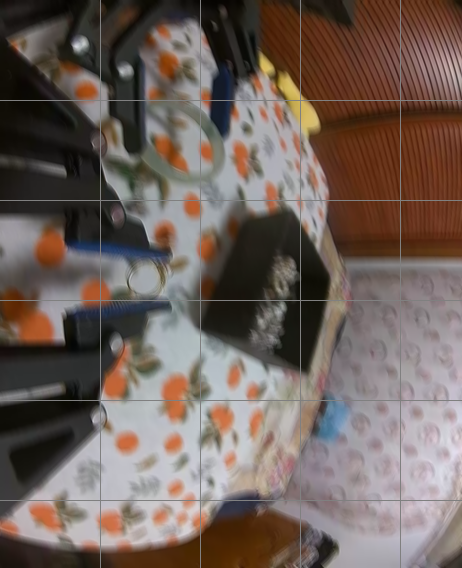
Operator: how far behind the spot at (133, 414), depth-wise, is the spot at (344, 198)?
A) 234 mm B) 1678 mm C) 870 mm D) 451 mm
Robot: C
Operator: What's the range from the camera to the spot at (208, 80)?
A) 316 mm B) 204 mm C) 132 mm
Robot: B
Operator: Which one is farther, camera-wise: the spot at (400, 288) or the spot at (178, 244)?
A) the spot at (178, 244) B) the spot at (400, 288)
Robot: B
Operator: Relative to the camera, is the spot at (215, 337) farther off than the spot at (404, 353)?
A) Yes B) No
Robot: B
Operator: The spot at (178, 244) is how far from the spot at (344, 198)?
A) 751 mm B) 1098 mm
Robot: B
